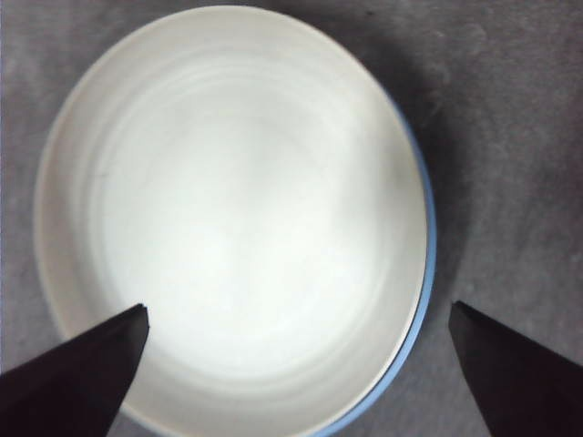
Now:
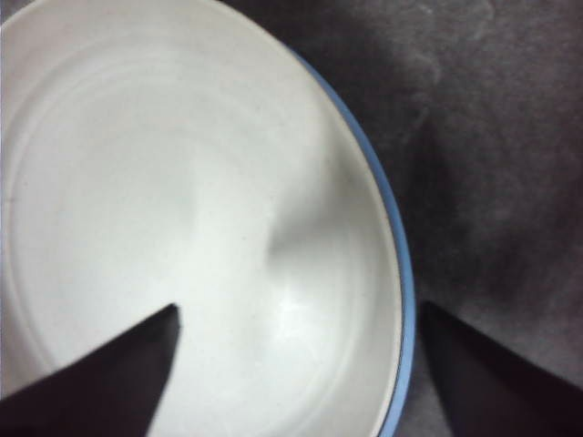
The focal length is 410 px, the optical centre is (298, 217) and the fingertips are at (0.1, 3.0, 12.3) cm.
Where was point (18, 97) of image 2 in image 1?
[122, 93]
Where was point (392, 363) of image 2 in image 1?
[418, 280]
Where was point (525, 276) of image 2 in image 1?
[511, 219]
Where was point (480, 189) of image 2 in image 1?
[478, 157]
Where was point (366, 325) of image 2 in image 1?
[397, 259]
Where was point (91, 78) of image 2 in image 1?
[186, 78]
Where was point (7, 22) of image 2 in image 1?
[136, 33]
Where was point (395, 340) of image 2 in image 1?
[421, 263]
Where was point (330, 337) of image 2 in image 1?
[367, 273]
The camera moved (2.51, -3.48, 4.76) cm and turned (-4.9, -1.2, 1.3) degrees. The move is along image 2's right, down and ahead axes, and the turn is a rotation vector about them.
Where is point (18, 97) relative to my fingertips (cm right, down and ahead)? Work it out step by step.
Match in image 1: (122, 93)
Lens distortion: small
With the camera's turn undone = (122, 93) rotated by (4.9, 1.2, -1.3) degrees = (124, 59)
Shift in x = 124 - 18 = 106 px
Pixels from centre = 124 - 298 = -174 px
Depth = (focal length · move right - pixels from centre · move ahead) / shift = (410 · 2.51 - (-174) · 4.76) / 106 = (1029.1 - (-828.24)) / 106 = 1857.34 / 106 = 17.5 cm
Right of the camera = (x - centre x) · depth / focal length = (18 - 298) · 17.5 / 410 = -12.0 cm
Down from the camera = (y - centre y) · depth / focal length = (97 - 217) · 17.5 / 410 = -5.1 cm
Offset = (right, down, depth) - fingertips = (-12.0, -5.1, 17.5) - (0.1, 3.0, 12.3) = (-12.1, -8.1, 5.2) cm
Between the fingers? no
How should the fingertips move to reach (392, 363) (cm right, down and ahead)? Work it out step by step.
Match in image 1: (418, 280)
Lens distortion: small
With the camera's turn undone = (418, 280) rotated by (4.9, 1.2, -1.3) degrees = (427, 242)
Shift in y = 242 - 363 = -121 px
Pixels from centre = 242 - 217 = 25 px
Depth = (focal length · move down - pixels from centre · move ahead) / shift = (410 · (-3.48) - 25 · 4.76) / (-121) = (-1426.8 - 119) / (-121) = -1545.8 / (-121) = 12.8 cm
Right of the camera = (x - centre x) · depth / focal length = (392 - 298) · 12.8 / 410 = 2.9 cm
Down from the camera = (y - centre y) · depth / focal length = (363 - 217) · 12.8 / 410 = 4.6 cm
Offset = (right, down, depth) - fingertips = (2.9, 4.6, 12.8) - (0.1, 3.0, 12.3) = (2.8, 1.6, 0.5) cm
Between the fingers? maybe
